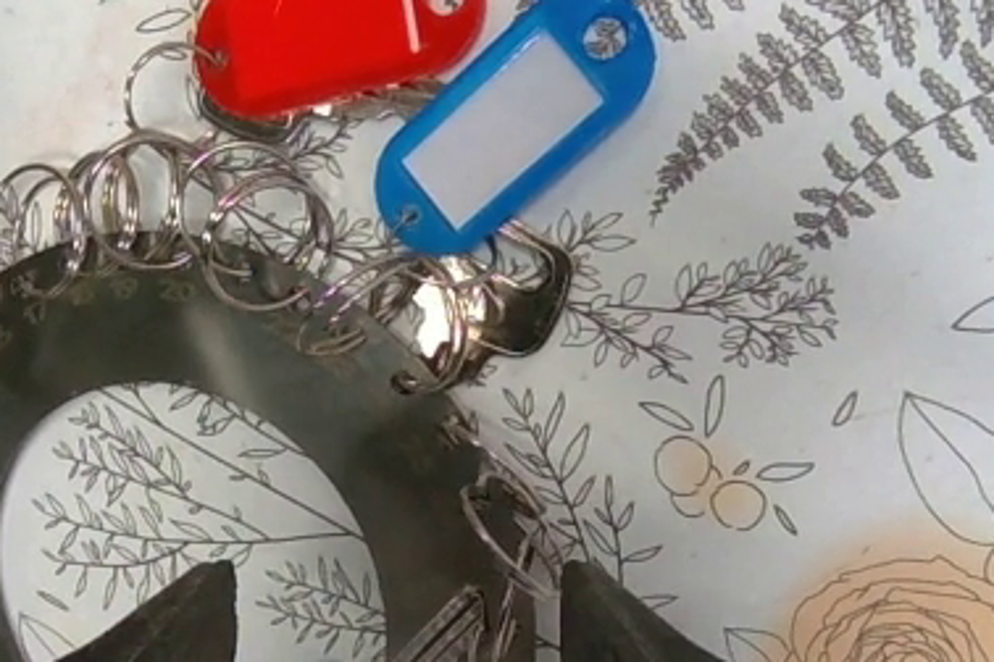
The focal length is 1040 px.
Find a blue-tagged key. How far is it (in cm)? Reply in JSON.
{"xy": [545, 93], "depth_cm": 15.7}
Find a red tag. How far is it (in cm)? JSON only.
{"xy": [377, 14], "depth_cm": 15.9}
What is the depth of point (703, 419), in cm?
16.1
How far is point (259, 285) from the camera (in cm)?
17.9
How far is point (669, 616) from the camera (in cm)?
17.0
